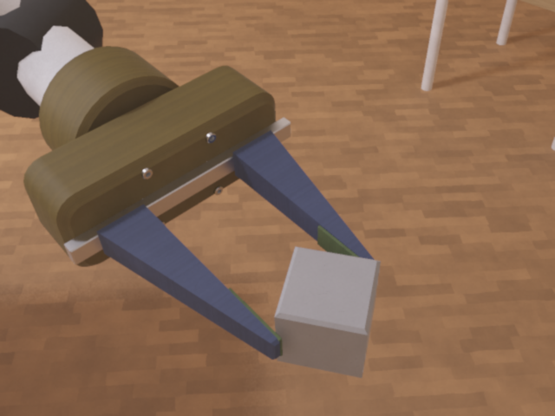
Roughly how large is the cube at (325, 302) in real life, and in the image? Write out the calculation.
Physical size: about 4.4 cm
Endpoints: (314, 367), (334, 253)
Apparent size = sqrt((334 - 314)^2 + (367 - 253)^2) = 116 px
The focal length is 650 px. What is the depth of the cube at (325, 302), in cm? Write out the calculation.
Depth = focal length * physical size / apparent size = 650 * 4.4 / 116 = 24.7 cm
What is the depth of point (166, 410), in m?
1.011
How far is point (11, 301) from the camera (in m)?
1.175
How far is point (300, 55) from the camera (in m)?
1.880
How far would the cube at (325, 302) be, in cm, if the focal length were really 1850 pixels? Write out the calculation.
Depth = focal length * physical size / apparent size = 1850 * 4.4 / 116 = 70.2 cm
